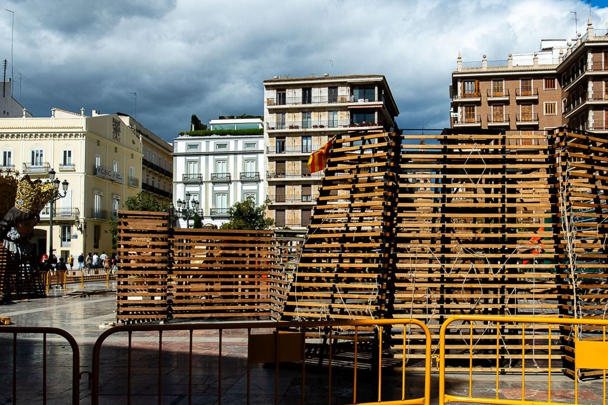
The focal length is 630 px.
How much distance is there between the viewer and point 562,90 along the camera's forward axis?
206ft

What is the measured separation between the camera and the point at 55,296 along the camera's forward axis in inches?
980

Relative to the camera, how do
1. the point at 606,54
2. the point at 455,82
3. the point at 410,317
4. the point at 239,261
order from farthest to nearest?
1. the point at 455,82
2. the point at 606,54
3. the point at 239,261
4. the point at 410,317

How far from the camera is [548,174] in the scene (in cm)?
847

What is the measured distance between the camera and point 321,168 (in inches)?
593

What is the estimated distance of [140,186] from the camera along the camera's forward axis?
227ft

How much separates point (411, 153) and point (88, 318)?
34.8 feet

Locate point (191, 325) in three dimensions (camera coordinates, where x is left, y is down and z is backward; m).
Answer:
(0.89, 0.99, -5.03)

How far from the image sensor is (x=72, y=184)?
181 feet

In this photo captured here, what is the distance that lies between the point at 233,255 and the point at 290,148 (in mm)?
51371

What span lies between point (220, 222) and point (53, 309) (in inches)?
2071

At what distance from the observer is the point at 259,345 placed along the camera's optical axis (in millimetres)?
4996

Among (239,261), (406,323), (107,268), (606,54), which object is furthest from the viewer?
(606,54)

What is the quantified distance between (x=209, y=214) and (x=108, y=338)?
195 ft

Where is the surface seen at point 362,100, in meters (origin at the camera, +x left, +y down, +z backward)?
(-6.12, -10.50, -65.25)

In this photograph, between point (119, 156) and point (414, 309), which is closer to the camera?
point (414, 309)

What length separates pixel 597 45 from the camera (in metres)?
55.2

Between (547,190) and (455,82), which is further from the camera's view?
(455,82)

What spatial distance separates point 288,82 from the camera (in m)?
66.5

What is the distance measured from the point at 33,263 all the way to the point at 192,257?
12.6 m

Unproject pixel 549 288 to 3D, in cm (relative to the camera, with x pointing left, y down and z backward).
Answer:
(-320, 112, -796)

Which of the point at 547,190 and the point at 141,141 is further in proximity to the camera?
the point at 141,141

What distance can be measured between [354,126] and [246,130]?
64.7 ft
